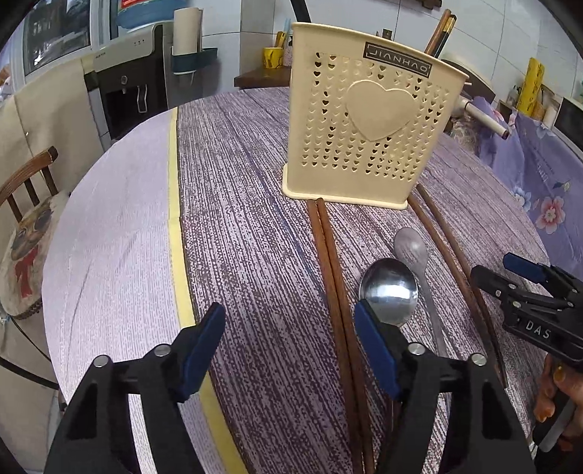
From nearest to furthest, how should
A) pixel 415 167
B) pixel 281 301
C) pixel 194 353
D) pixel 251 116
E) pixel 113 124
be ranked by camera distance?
1. pixel 194 353
2. pixel 281 301
3. pixel 415 167
4. pixel 251 116
5. pixel 113 124

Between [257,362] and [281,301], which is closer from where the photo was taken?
[257,362]

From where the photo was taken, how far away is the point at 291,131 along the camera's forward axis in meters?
0.169

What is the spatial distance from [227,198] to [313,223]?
3.25 inches

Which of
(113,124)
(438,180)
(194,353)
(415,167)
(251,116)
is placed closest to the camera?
(194,353)

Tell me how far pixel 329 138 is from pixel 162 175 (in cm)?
18.5

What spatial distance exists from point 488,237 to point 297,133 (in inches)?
10.23

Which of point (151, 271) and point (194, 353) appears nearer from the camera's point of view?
point (194, 353)

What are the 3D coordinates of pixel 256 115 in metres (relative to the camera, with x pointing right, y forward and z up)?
(-0.060, 0.360, 0.212)

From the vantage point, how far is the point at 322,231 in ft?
0.613

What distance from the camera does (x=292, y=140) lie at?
0.574 ft

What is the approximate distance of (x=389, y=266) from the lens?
146 millimetres

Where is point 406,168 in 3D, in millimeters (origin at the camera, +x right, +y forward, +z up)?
(105, 186, 63)

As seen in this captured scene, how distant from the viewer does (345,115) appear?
154 millimetres

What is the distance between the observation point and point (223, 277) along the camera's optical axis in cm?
15.4

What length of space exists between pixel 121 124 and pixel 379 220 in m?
0.941

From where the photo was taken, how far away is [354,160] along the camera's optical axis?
18.5 centimetres

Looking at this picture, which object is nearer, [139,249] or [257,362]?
[257,362]

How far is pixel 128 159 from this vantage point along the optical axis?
9.91 inches

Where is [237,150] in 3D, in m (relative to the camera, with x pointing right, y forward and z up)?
(-0.067, 0.271, 0.109)

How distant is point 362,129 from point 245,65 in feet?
2.730

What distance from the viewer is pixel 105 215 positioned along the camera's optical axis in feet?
0.595

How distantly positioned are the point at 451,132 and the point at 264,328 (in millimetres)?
879
